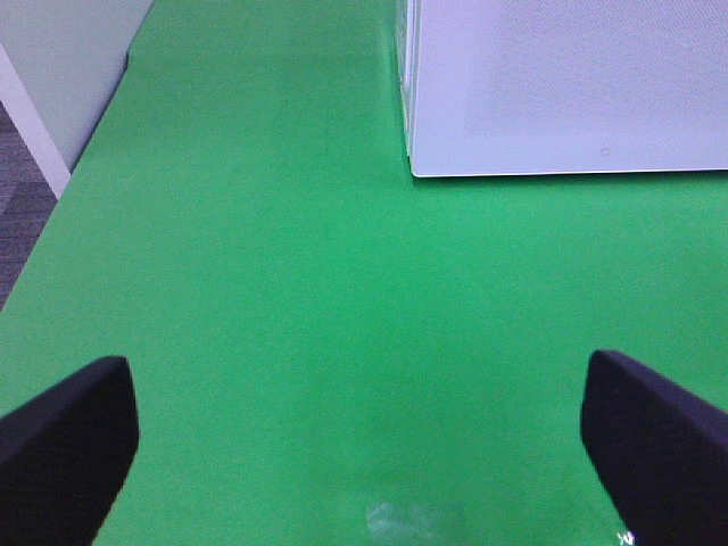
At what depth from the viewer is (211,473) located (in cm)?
36.9

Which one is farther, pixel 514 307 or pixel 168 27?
pixel 168 27

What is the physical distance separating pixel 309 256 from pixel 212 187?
0.144 m

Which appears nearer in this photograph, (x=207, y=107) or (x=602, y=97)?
(x=602, y=97)

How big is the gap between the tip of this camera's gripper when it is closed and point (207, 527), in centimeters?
28.2

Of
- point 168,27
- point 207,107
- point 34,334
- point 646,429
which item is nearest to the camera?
point 646,429

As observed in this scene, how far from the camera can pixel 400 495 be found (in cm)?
35.5

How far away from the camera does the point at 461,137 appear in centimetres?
50.4

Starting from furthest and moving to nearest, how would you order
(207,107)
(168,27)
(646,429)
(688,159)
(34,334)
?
(168,27), (207,107), (688,159), (34,334), (646,429)

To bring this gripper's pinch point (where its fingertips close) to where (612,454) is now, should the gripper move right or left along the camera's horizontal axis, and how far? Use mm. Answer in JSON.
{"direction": "right", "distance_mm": 49}

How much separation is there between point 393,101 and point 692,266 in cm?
35.7

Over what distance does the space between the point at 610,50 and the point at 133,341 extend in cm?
44.4

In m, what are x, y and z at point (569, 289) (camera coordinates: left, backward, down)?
(-0.169, -0.461, 0.034)

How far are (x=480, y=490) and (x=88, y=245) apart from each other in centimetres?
39.5

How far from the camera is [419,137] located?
509 mm

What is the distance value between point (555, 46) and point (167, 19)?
60.8 cm

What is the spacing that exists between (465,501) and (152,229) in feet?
1.180

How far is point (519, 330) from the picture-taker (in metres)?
0.436

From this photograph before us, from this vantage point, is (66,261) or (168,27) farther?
(168,27)

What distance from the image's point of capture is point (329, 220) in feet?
1.730

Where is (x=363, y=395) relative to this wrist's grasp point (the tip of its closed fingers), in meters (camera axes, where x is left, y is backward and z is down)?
(-0.001, -0.282, 0.074)

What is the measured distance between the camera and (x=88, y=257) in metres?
0.506

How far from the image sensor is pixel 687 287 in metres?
0.458

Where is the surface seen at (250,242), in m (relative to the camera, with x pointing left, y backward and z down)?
(0.101, -0.511, -0.005)

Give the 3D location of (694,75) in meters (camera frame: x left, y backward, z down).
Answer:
(-0.277, -0.472, -0.144)

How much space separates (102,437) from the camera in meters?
0.106

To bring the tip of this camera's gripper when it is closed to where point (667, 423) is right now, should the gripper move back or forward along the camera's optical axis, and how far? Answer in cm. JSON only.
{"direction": "back", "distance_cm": 2.7}
